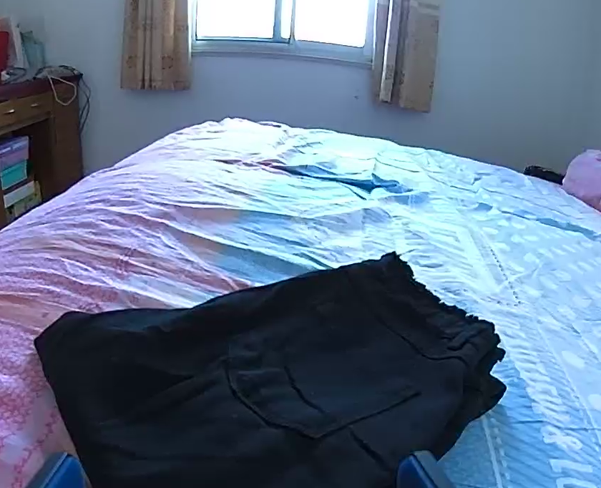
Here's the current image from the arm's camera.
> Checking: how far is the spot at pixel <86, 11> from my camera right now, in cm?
The spot at pixel <86, 11> sits about 200 cm away.
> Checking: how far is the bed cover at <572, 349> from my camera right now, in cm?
The bed cover at <572, 349> sits about 40 cm away.
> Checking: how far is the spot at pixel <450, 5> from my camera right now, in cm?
The spot at pixel <450, 5> sits about 198 cm away.
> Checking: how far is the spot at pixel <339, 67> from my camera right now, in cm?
The spot at pixel <339, 67> sits about 215 cm away.
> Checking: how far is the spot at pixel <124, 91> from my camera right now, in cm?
The spot at pixel <124, 91> sits about 218 cm away.
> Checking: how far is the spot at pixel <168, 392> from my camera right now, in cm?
The spot at pixel <168, 392> sits about 24 cm away.
